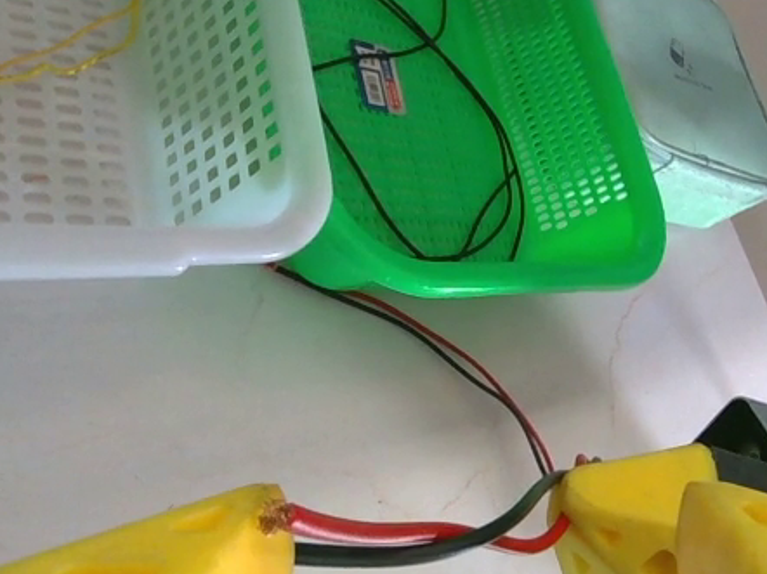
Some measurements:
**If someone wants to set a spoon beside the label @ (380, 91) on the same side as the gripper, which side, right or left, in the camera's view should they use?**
right

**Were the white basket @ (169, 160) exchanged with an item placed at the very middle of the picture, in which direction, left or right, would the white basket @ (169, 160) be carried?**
right

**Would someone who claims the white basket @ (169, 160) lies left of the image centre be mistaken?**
no

